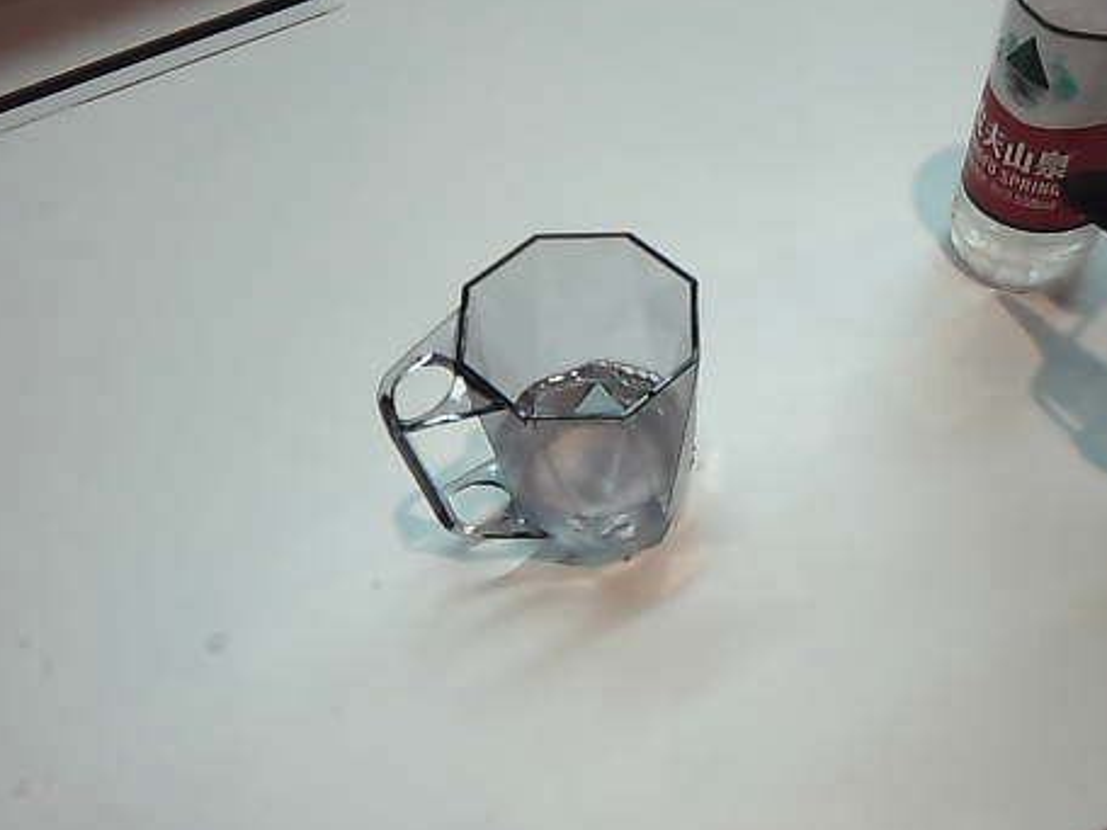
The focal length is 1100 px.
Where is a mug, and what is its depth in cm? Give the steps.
Location: (569, 348)
Opposite edges: (538, 236), (538, 539)
Span in pixels = 539 - 236 = 303 px
Actual span ≈ 11.1 cm
Depth = focal length × actual span / span in pixels = 1100 × 11.1 / 303 = 40.3 cm
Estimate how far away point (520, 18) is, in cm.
59.5
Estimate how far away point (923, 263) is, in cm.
49.6
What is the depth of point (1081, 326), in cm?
47.5
